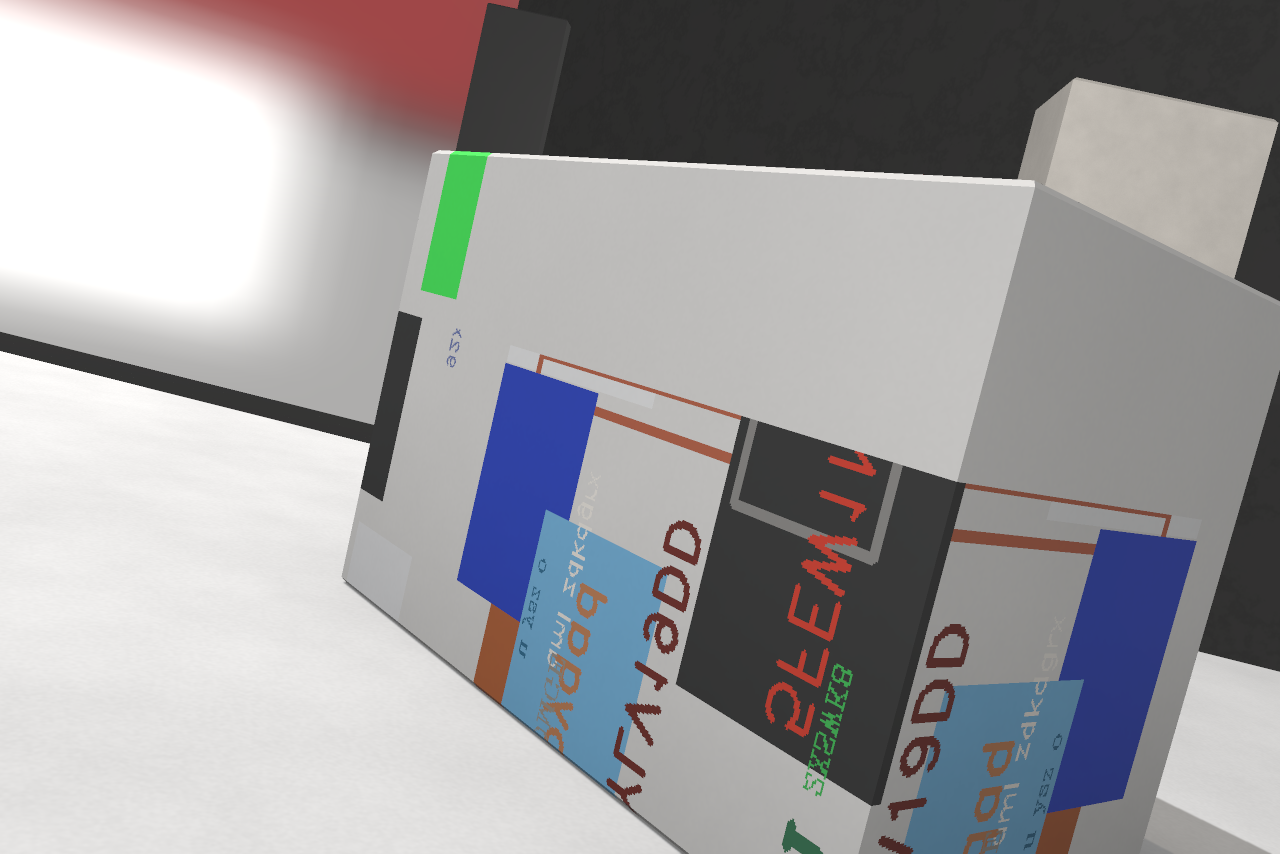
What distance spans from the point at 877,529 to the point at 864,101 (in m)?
3.534

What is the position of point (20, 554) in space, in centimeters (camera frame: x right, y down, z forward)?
(-9.8, 2.0, 17.5)

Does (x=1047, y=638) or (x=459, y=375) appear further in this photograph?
(x=459, y=375)

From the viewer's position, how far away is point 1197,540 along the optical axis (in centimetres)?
13.9

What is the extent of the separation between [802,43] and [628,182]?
12.383 ft

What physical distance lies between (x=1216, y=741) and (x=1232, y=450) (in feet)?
0.409

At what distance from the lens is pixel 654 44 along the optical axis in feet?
14.153

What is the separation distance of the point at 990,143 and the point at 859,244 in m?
3.171

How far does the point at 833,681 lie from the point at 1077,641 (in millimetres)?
33

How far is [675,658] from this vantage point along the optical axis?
131 mm

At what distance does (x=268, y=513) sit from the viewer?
9.37 inches

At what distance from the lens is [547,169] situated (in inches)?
6.51

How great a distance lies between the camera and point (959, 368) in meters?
0.106

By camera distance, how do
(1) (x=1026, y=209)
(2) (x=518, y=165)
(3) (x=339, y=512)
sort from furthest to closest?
1. (3) (x=339, y=512)
2. (2) (x=518, y=165)
3. (1) (x=1026, y=209)

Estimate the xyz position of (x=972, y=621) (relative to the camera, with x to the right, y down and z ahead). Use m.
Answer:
(0.034, 0.020, 0.112)

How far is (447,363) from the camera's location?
0.594 feet

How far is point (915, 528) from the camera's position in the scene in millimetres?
108

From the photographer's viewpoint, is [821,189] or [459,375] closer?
[821,189]

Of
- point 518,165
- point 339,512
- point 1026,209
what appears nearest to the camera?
point 1026,209

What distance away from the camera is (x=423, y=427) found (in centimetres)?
18.5

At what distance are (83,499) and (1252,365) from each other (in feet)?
0.660

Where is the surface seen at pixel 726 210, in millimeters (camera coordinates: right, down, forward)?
(10, -26, 134)

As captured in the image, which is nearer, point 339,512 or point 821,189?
point 821,189
